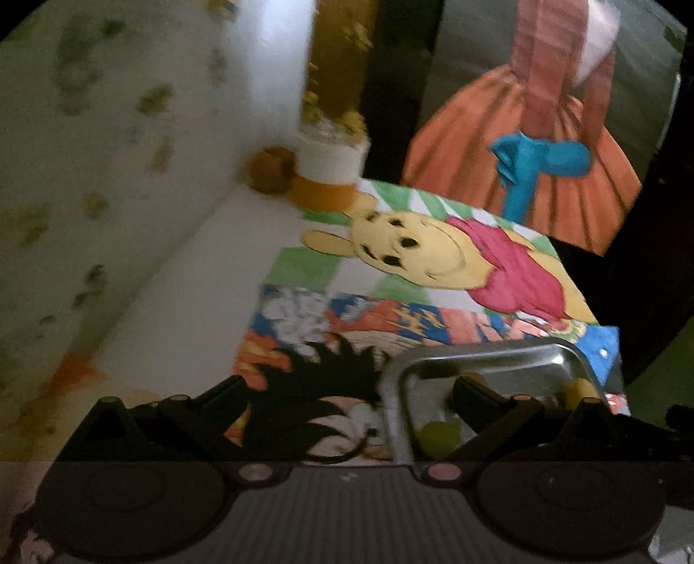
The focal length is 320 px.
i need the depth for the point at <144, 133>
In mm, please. About 165 millimetres from the camera.
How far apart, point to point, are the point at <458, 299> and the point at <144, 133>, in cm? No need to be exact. They're about 30 centimetres apart.
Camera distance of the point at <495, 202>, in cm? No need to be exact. Roughly 64 centimetres from the viewpoint.
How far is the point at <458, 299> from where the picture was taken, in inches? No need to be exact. Close to 12 inches.
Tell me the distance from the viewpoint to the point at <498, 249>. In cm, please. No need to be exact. About 38 centimetres.
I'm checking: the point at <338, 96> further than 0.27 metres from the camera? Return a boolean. true
